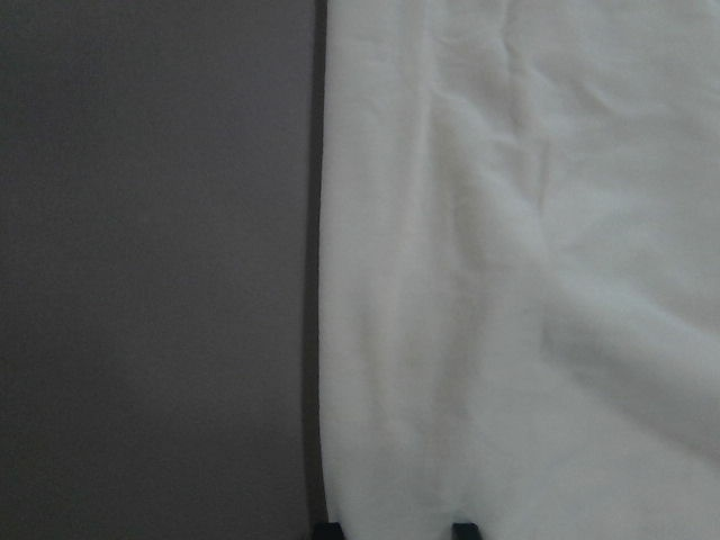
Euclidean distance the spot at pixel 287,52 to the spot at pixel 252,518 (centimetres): 14.5
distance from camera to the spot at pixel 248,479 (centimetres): 15.3
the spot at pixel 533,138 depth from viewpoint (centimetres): 18.7
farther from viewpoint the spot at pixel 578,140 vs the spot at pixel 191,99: spot at pixel 578,140
